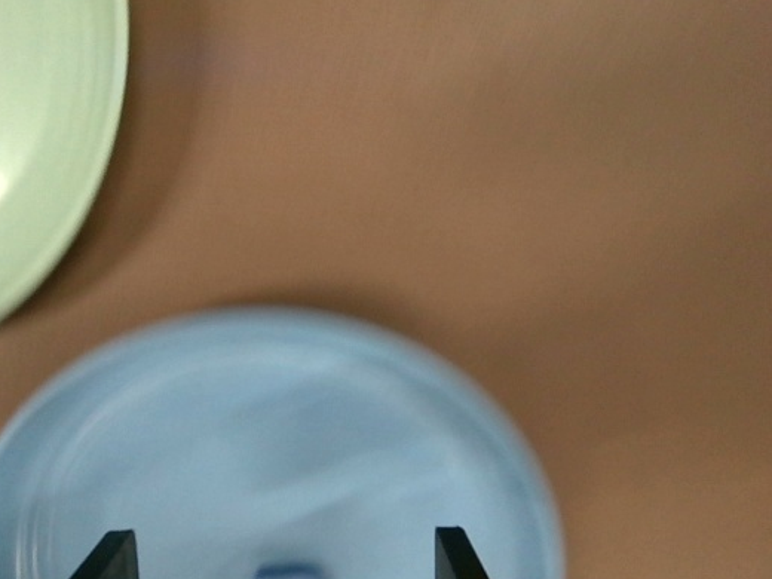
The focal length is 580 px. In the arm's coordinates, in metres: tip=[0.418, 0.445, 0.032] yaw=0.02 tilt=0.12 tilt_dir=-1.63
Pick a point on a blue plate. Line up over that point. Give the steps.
Blue plate: pixel (254, 438)
Where the gripper would land: (293, 490)
Gap right in the image ≈ -0.013 m
Gap up in the image ≈ 0.019 m
Image right, in the arm's axes = (cos(yaw), sin(yaw)) = (cos(0.02), sin(0.02)) = (1.000, 0.020)
Image up, in the arm's axes = (-sin(yaw), cos(yaw)) = (-0.020, 1.000)
Move = gap right × image right + gap up × image up = -0.013 × (1.000, 0.020) + 0.019 × (-0.020, 1.000) = (-0.013, 0.019) m
Target = tip + move = (0.418, 0.445) + (-0.013, 0.019) = (0.405, 0.464) m
Distance to move = √((-0.013)² + 0.019²) = 0.023 m
Lined up already (within 0.02 m)? 0.023 ≥ 0.02, so no
